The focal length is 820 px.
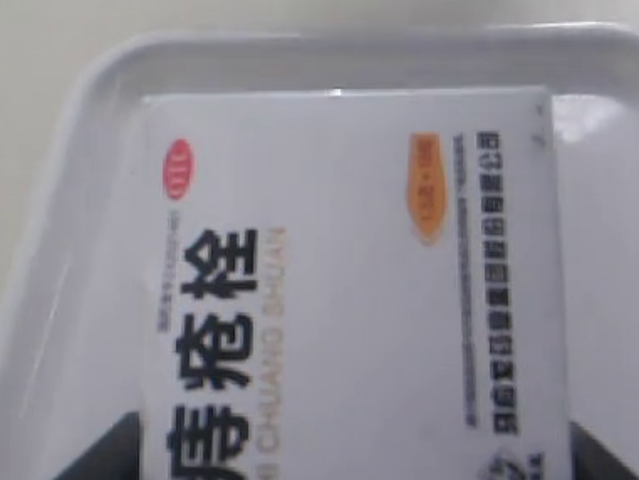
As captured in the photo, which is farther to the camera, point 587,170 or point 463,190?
point 587,170

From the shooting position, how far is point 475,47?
0.284 meters

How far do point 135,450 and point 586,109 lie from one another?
0.694 ft

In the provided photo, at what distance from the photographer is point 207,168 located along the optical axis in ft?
0.341

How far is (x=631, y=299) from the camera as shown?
0.768 ft

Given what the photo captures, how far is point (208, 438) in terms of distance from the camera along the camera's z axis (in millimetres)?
94

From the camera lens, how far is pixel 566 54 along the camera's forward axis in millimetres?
275

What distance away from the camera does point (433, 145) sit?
0.102m

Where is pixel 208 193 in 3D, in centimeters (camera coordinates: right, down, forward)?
(-1.4, -0.6, 10.3)

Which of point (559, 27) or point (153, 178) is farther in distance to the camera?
point (559, 27)

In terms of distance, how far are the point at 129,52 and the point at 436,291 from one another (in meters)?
0.237

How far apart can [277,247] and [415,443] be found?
0.028 metres

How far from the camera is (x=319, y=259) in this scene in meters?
0.099

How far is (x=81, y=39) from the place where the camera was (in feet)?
1.053

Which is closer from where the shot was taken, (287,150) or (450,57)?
(287,150)

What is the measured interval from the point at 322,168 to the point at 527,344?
0.107 feet

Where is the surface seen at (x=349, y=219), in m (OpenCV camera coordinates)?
(0.004, -0.003, 0.101)

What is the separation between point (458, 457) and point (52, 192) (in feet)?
0.723

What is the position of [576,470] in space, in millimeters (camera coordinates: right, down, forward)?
(30, 27, 95)

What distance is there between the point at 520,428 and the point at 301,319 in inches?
1.11

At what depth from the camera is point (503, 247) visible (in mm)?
98
